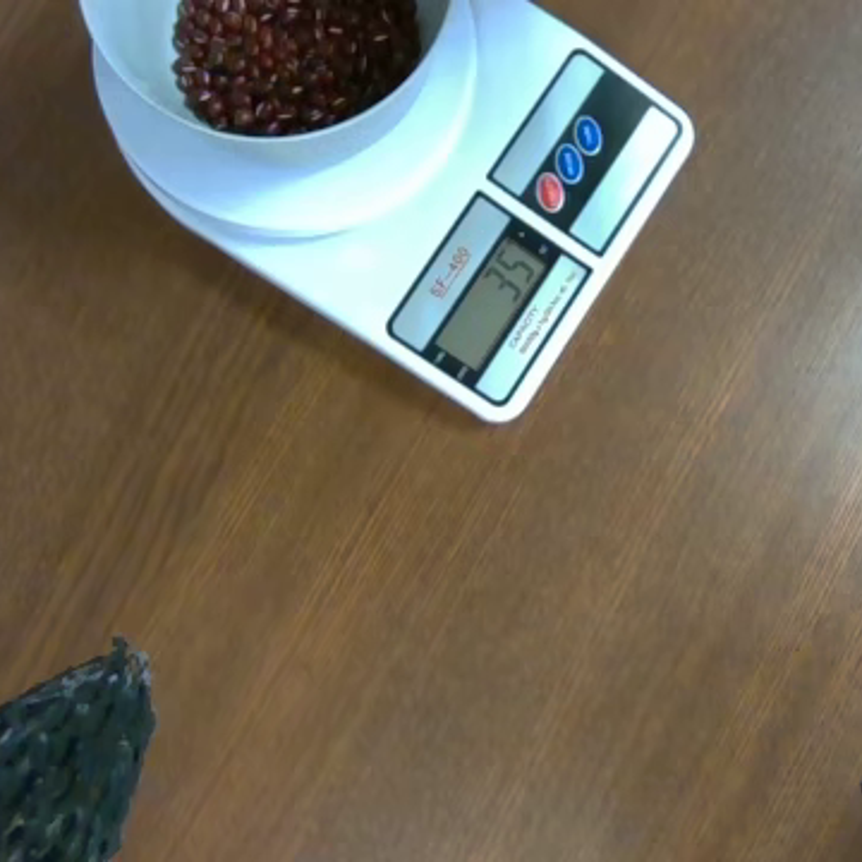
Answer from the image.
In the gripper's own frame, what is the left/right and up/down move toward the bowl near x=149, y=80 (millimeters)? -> 127 mm to the left, 64 mm up
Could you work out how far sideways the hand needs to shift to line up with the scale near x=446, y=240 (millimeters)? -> 31 mm to the left
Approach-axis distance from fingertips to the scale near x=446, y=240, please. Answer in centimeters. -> 23.6 cm
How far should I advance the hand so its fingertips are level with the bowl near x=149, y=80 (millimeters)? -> 216 mm
